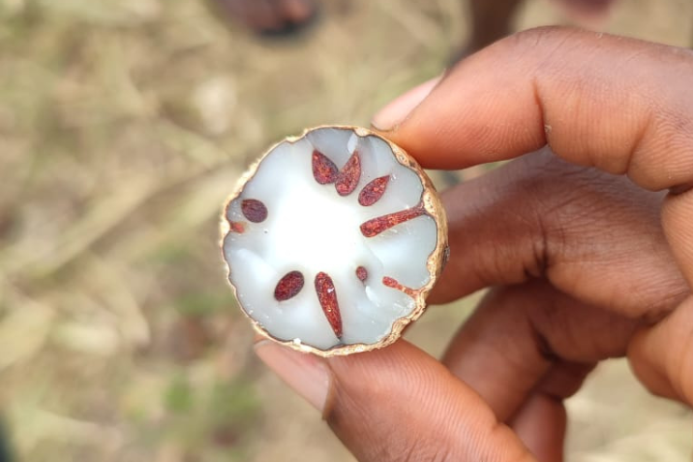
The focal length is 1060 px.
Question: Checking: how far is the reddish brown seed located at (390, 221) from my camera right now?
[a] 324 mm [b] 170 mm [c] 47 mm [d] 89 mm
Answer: [b] 170 mm

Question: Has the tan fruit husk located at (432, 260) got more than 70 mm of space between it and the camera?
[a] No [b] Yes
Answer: [b] Yes

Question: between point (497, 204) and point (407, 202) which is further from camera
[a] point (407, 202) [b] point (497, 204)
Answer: [b] point (497, 204)

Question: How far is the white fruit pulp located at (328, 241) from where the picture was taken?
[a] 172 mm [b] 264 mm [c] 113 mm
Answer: [a] 172 mm

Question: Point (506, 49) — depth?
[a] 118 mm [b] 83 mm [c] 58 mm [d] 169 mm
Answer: [d] 169 mm

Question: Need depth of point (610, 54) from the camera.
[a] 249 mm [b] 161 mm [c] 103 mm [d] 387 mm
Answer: [b] 161 mm

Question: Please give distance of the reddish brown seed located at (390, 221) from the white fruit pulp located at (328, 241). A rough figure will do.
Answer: 11 mm.

